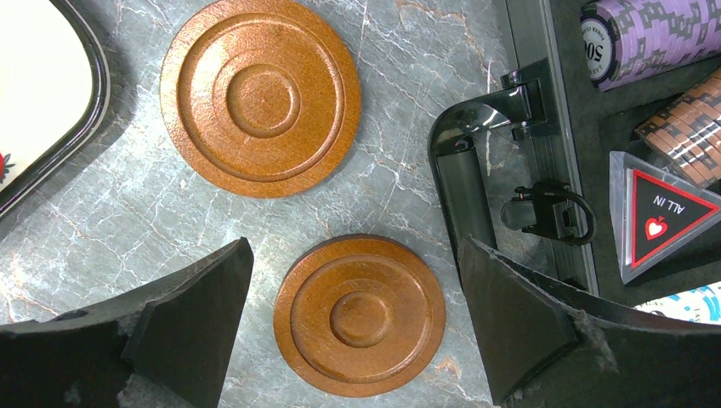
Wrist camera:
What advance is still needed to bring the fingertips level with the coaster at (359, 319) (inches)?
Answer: 0.4 inches
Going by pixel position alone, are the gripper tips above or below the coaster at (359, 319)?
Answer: above
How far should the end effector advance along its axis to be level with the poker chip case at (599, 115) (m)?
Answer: 0.062 metres
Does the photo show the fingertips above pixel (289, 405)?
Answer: yes
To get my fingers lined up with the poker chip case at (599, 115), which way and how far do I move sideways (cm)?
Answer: 11.7 centimetres right
